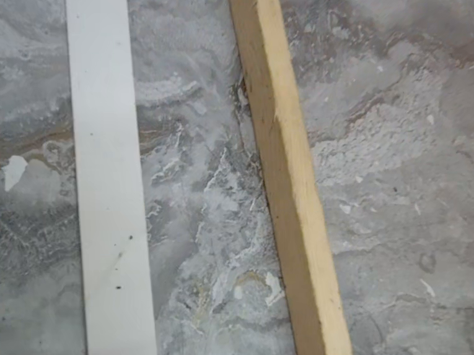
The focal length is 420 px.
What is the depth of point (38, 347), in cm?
14.7
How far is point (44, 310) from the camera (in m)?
0.150
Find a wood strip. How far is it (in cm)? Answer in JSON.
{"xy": [300, 225], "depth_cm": 18.0}
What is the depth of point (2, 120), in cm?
15.4
